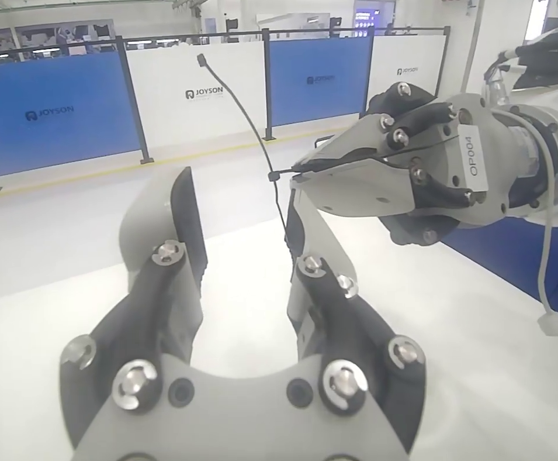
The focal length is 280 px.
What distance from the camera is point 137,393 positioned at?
0.207 ft

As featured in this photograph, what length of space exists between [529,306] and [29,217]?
9.376 ft

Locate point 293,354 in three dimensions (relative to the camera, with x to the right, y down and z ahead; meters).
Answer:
(0.019, 0.165, 0.396)

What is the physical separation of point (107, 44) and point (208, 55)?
979 mm

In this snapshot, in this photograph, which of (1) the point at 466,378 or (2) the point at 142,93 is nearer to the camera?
(1) the point at 466,378

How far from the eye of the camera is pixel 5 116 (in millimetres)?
2100

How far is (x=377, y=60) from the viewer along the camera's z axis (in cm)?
366.0

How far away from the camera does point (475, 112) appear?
155 millimetres

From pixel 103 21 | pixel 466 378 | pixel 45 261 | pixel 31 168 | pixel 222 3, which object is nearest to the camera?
pixel 466 378

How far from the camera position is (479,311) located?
0.46 metres

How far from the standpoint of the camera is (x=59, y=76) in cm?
214.8

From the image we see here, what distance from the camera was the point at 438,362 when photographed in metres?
0.39

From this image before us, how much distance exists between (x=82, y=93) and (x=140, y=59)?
647 millimetres

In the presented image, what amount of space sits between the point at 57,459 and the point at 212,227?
1.71 metres

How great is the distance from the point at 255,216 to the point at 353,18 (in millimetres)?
4635

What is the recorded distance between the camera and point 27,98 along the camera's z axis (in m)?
2.11

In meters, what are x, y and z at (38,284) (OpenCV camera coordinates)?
(-1.360, 0.317, 1.443)

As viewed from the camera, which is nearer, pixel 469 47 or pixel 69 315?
pixel 69 315

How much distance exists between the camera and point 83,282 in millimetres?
490

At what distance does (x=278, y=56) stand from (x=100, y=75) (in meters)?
1.92

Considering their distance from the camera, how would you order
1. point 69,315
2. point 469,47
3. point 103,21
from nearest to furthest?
point 69,315 < point 469,47 < point 103,21

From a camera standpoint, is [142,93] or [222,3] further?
[222,3]

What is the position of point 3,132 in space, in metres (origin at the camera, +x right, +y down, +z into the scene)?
(-2.558, -0.886, 2.150)
